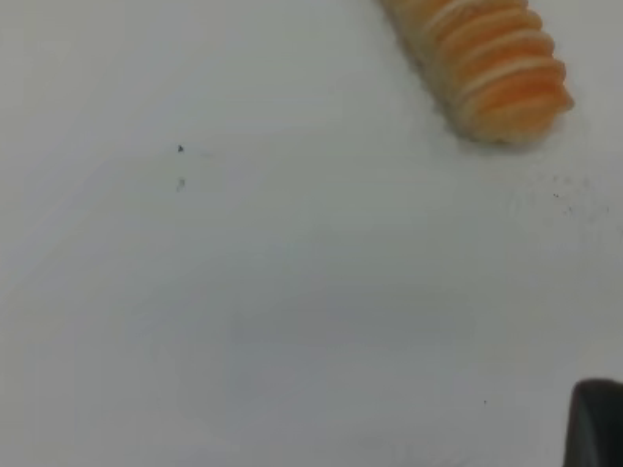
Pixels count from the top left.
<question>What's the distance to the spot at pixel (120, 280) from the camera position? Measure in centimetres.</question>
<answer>~48.0cm</answer>
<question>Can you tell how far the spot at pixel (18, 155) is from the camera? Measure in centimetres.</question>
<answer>~51.8cm</answer>
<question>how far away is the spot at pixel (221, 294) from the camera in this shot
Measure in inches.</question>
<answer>~18.6in</answer>
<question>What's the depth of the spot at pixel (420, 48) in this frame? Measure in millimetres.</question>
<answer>~484mm</answer>
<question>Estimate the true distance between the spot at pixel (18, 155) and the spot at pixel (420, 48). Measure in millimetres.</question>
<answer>~219mm</answer>
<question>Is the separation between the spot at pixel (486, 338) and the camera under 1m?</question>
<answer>yes</answer>
